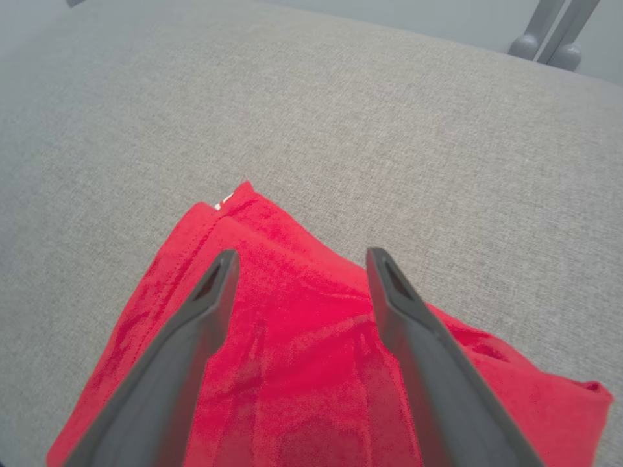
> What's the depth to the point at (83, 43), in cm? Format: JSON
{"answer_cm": 34.5}
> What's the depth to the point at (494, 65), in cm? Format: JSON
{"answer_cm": 30.2}
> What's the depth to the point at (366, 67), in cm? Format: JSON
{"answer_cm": 29.3}
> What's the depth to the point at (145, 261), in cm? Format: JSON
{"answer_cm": 20.7}
